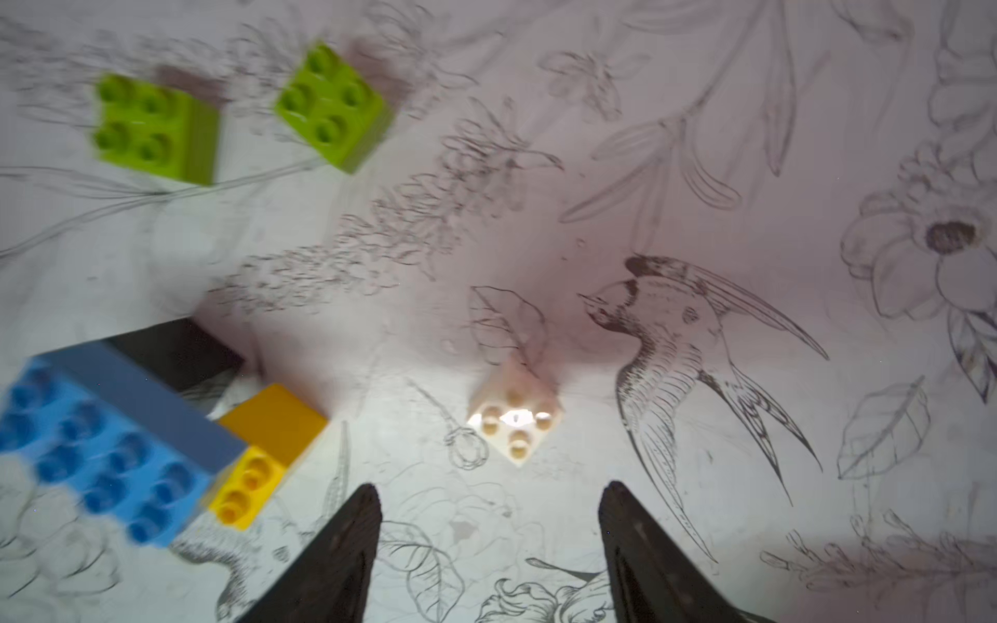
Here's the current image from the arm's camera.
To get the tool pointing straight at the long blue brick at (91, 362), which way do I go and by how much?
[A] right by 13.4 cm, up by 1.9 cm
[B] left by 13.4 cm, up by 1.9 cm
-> B
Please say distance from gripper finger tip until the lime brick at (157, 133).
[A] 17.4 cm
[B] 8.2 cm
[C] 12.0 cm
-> A
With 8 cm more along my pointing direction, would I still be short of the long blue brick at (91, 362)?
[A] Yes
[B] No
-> B
